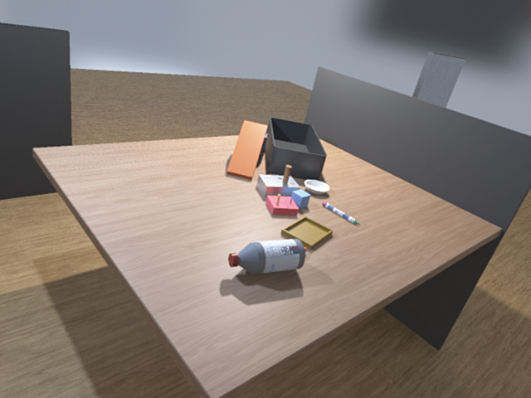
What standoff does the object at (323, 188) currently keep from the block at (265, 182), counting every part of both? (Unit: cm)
5
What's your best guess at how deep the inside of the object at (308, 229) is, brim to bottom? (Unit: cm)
1
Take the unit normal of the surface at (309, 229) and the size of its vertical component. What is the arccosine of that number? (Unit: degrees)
0
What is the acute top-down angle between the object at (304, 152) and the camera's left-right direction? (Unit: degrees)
88
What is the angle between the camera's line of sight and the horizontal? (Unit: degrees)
26
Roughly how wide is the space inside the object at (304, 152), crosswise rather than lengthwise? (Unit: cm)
19
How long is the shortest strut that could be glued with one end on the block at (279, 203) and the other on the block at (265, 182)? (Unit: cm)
3
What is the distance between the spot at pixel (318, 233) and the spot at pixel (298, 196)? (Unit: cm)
16
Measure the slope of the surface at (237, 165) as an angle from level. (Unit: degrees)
31
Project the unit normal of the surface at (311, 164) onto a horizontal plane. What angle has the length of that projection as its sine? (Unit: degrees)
90
